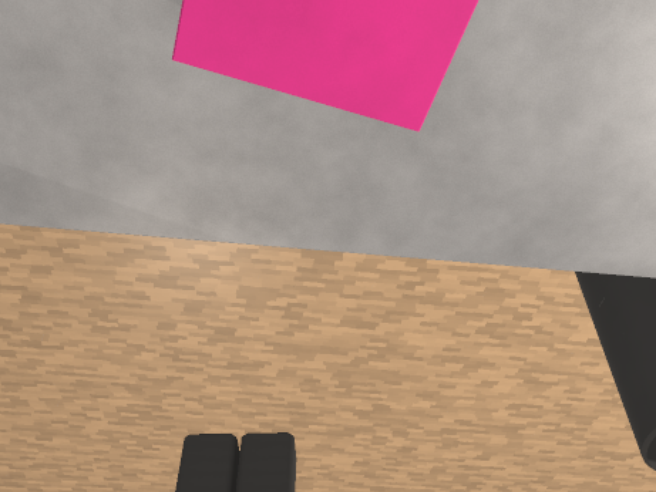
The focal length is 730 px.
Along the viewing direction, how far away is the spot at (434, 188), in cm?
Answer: 42.1
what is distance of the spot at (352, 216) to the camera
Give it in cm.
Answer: 43.5
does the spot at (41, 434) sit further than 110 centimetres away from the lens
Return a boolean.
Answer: true
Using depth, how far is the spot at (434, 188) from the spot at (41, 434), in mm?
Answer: 1911
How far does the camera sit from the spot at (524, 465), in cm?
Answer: 210.3
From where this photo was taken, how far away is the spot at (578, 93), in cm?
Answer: 38.2
